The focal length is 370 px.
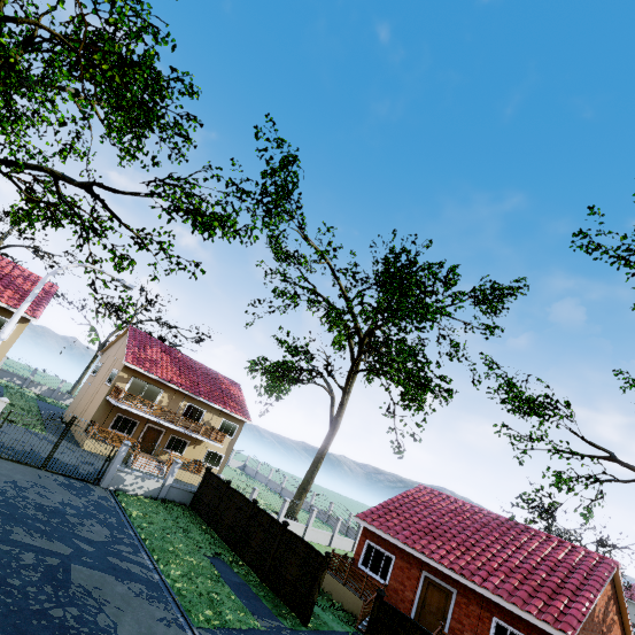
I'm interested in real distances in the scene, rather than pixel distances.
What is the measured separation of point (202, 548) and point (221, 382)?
21878mm

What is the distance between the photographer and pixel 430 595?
57.3 feet

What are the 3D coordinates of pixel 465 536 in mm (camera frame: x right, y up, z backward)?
(7618, -11383, -19267)

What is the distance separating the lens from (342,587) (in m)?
18.2

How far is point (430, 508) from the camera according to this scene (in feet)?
72.7

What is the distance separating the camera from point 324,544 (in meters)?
30.1

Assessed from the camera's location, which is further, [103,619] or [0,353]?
[0,353]

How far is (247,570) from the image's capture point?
667 inches

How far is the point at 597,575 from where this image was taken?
16.4 meters

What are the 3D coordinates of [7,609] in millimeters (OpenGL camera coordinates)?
(-7188, -6762, -8273)

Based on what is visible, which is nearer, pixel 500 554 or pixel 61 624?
pixel 61 624

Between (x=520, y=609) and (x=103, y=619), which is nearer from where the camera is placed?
(x=103, y=619)

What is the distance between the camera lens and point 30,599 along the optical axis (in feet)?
29.2

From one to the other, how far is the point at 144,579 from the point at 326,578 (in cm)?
1032

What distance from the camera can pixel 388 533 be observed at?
1949 cm

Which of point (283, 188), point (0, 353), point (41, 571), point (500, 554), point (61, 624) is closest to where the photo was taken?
point (61, 624)

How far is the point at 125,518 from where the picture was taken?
55.5 ft

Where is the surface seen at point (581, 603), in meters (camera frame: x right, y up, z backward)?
(10.37, -11.30, -14.82)

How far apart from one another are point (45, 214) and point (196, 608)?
1734 cm

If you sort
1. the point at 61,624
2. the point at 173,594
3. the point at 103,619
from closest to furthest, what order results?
1. the point at 61,624
2. the point at 103,619
3. the point at 173,594

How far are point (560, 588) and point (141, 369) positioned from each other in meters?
29.6

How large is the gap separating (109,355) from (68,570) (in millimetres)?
27586

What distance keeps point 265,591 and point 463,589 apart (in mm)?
8815
